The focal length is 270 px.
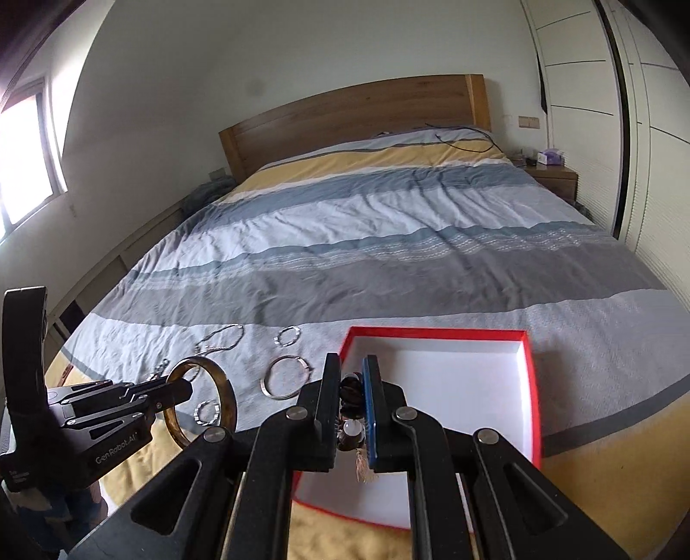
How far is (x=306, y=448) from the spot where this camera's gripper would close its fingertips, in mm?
65

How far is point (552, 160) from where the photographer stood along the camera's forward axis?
115.3 cm

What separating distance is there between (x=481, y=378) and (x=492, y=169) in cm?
96.8

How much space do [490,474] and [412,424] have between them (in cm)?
2.9

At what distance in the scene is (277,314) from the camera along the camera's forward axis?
1.402ft

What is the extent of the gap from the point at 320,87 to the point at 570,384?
1.881 m

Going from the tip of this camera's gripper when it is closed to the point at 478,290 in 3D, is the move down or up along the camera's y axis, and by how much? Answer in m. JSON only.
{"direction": "up", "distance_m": 0.040}

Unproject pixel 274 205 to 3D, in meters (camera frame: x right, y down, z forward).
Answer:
(-0.311, -0.357, 1.008)

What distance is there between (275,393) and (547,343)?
34.5 centimetres

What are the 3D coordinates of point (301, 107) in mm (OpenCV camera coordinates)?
(-330, -1220, 1410)

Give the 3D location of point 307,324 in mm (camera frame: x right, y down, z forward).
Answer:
(-66, 47, 394)

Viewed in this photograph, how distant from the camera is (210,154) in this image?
1695 mm

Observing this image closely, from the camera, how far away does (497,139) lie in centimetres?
137.2

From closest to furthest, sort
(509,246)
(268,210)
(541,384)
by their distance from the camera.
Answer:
(541,384) → (509,246) → (268,210)

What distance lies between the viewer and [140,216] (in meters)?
1.362

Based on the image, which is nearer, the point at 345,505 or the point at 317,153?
the point at 345,505

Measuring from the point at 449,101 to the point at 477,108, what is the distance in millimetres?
180

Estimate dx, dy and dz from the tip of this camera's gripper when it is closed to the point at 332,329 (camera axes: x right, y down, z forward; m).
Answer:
(-0.028, 0.014, 0.242)

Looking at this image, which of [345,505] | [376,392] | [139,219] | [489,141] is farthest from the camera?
[139,219]

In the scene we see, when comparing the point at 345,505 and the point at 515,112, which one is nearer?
the point at 345,505

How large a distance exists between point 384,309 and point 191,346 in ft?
1.119

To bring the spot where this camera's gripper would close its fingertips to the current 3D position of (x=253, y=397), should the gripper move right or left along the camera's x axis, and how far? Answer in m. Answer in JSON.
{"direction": "left", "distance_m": 0.126}

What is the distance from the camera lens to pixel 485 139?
1.085 meters

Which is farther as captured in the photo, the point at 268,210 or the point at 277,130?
the point at 277,130

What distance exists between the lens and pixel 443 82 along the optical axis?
116.9 centimetres

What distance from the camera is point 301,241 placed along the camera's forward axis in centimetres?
64.1

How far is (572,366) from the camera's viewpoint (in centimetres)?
21.9
